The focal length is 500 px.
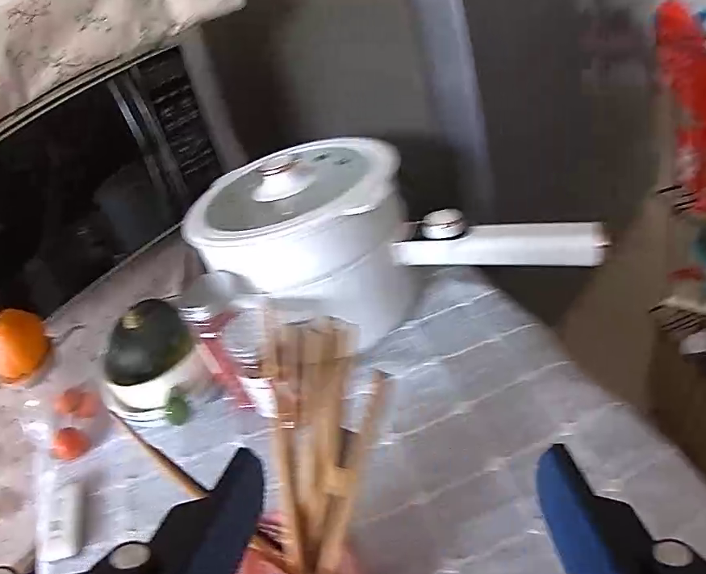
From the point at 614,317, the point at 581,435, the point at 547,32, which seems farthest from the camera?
the point at 614,317

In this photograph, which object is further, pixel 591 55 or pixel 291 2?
pixel 591 55

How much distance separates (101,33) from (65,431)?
0.487 metres

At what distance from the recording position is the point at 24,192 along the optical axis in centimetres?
51.7

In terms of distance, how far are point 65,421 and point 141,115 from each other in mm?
406

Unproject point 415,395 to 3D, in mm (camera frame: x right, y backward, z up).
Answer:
(61, -478, -107)

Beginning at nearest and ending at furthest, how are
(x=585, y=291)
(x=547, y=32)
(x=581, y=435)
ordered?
(x=581, y=435) < (x=547, y=32) < (x=585, y=291)

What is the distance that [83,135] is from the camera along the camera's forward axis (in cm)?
55.0

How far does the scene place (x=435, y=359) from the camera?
1.666ft

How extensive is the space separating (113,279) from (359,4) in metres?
0.509

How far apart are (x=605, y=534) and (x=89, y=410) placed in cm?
64.7

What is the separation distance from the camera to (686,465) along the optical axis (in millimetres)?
323

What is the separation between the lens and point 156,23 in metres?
0.539

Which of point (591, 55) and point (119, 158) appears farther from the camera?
point (591, 55)

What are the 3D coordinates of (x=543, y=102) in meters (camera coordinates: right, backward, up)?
(0.274, -0.663, 0.279)

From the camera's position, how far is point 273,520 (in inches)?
11.97

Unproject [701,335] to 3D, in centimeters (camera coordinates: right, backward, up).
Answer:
(42.4, -49.8, -5.1)

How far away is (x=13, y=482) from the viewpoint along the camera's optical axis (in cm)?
59.5

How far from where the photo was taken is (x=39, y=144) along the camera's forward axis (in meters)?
0.513

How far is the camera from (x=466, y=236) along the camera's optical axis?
0.488 metres

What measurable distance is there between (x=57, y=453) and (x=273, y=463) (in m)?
0.304

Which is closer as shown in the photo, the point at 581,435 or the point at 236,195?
the point at 581,435

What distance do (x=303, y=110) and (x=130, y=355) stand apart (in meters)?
0.493
